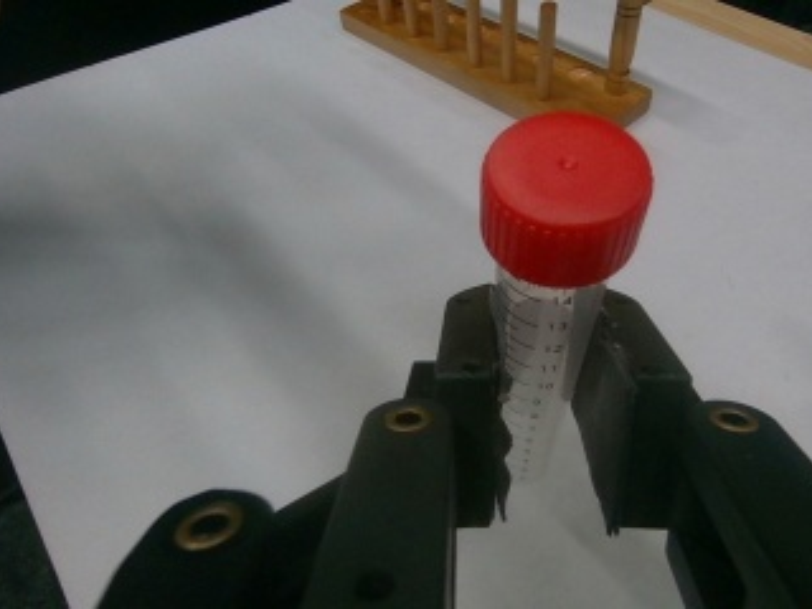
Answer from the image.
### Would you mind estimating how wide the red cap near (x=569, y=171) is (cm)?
1.8 centimetres

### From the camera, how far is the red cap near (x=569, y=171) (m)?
0.062 metres

